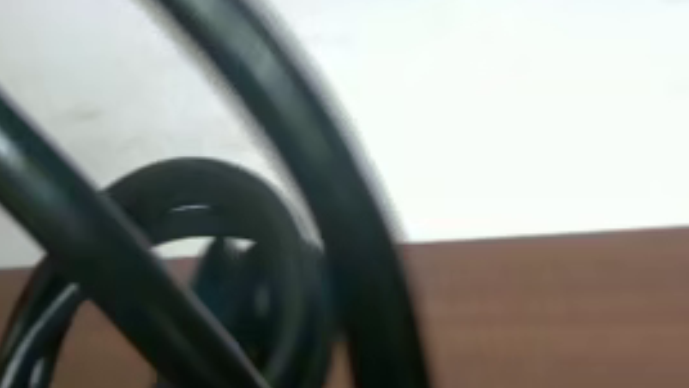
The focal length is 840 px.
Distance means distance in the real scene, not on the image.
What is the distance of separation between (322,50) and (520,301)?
250mm

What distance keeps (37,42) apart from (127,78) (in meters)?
0.095

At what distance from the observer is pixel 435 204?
28.81 inches

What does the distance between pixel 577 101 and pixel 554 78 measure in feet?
0.082

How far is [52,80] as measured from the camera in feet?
2.544

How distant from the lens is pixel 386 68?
2.219 ft

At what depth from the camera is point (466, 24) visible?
2.101 feet

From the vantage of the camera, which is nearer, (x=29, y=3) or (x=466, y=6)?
(x=466, y=6)

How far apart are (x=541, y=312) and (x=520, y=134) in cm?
13.9

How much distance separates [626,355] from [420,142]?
233 millimetres

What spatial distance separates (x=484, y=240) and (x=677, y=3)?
0.785 ft

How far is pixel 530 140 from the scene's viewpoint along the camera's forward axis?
2.216 ft

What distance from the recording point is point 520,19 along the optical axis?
0.629 m

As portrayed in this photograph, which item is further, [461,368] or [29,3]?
[29,3]

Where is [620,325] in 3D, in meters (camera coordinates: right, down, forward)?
(0.188, 0.091, 0.602)

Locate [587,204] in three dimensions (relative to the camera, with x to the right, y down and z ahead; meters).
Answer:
(0.189, 0.009, 0.692)

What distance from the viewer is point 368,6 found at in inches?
25.71

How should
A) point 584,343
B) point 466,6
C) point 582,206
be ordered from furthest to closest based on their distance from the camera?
point 582,206, point 466,6, point 584,343

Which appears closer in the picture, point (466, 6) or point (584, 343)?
point (584, 343)

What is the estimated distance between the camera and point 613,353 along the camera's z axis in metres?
0.579

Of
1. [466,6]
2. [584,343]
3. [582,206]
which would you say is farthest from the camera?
[582,206]

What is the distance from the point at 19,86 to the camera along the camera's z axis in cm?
79.1

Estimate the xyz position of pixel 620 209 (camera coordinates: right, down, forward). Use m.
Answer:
(0.213, 0.013, 0.686)
